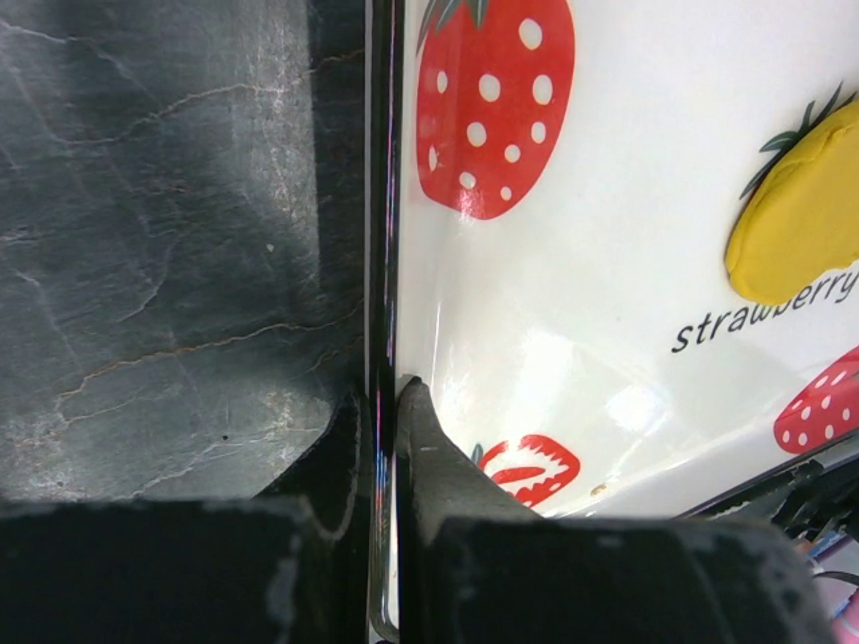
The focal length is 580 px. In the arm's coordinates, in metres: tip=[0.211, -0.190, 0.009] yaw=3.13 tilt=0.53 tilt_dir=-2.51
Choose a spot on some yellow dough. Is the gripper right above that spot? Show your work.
Yellow dough: at (848, 184)
Where the gripper would land: (380, 387)
Gap right in the picture: about 0.159 m
Gap up in the picture: about 0.035 m
Picture right, in the arm's axes = (cos(yaw), sin(yaw)) = (cos(3.13), sin(3.13)) = (-1.000, 0.012)
Picture up, in the arm's axes = (-sin(yaw), cos(yaw)) = (-0.012, -1.000)
Move = gap right * picture right + gap up * picture up = 0.159 * (-1.000, 0.012) + 0.035 * (-0.012, -1.000) = (-0.159, -0.033) m
Goal = tip + move = (0.211, -0.190) + (-0.159, -0.033) = (0.052, -0.223) m
Length of the move = sqrt((-0.159)^2 + (-0.033)^2) = 0.162 m
Lined up (within 0.02 m)? 0.162 >= 0.02, so no
